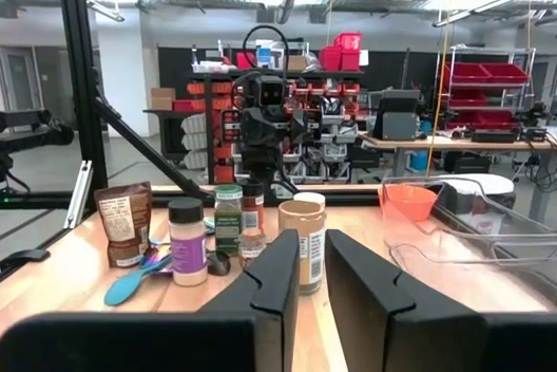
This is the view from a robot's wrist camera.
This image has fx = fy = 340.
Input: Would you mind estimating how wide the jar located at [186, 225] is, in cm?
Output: ~4.2 centimetres.
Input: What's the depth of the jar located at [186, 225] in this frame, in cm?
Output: ~42.8 centimetres.
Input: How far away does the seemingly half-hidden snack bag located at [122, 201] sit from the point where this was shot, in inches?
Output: ~18.6 inches.
